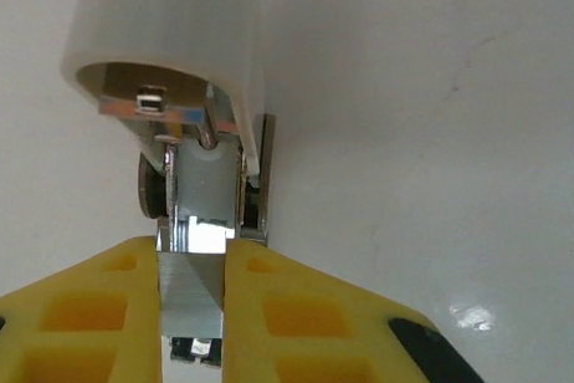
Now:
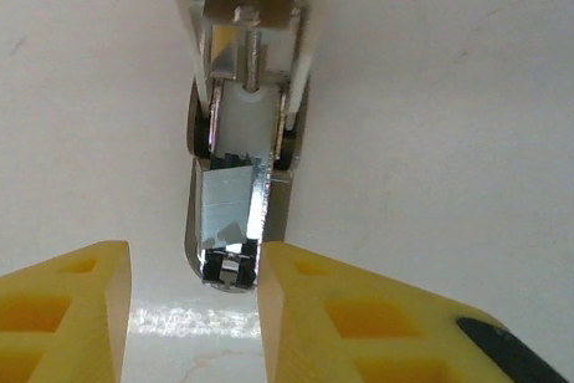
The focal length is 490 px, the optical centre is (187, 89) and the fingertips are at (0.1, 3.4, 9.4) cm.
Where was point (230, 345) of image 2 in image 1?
out of view
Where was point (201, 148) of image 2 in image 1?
[160, 210]
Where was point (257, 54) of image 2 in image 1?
[206, 112]
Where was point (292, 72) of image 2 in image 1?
[241, 138]
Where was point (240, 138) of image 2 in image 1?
[200, 198]
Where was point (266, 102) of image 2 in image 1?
[227, 159]
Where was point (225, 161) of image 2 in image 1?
[186, 222]
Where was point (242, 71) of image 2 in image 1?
[193, 131]
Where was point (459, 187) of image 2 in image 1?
[456, 237]
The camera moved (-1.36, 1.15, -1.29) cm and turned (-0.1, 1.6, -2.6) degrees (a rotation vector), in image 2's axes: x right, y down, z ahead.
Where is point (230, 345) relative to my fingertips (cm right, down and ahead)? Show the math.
Same point in image 1: out of view, so can't triangulate
Estimated depth ≈ 14.8 cm
Right of the camera = (x − centre x) × depth ÷ focal length = (230 − 187) × 14.8 ÷ 490 = 1.3 cm
Down from the camera = (y − centre y) × depth ÷ focal length = (345 − 89) × 14.8 ÷ 490 = 7.7 cm
From the fingertips = (right, down, depth) − fingertips = (1.3, 7.7, 14.8) − (0.1, 3.4, 9.4) = (1.2, 4.3, 5.4) cm
Is that point where the fingertips would close? no
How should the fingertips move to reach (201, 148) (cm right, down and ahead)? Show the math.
Same point in image 1: (160, 210)
Lens distortion: small
With the camera's turn undone = (160, 210) rotated by (0.1, -1.6, 2.6) degrees = (141, 208)
Shift in x = 141 − 201 = -60 px
Pixels from centre = 141 − 187 = -46 px
Depth = (focal length × move right − pixels from centre × move ahead) ÷ shift = (490 × (-1.36) − (-46) × (-1.29)) ÷ (-60) = (-666.4 − 59.34) ÷ (-60) = -725.74 ÷ (-60) = 12.1 cm
Right of the camera = (x − centre x) × depth ÷ focal length = (201 − 187) × 12.1 ÷ 490 = 0.3 cm
Down from the camera = (y − centre y) × depth ÷ focal length = (148 − 89) × 12.1 ÷ 490 = 1.5 cm
From the fingertips = (right, down, depth) − fingertips = (0.3, 1.5, 12.1) − (0.1, 3.4, 9.4) = (0.2, -1.9, 2.7) cm
Is that point where the fingertips would close? no
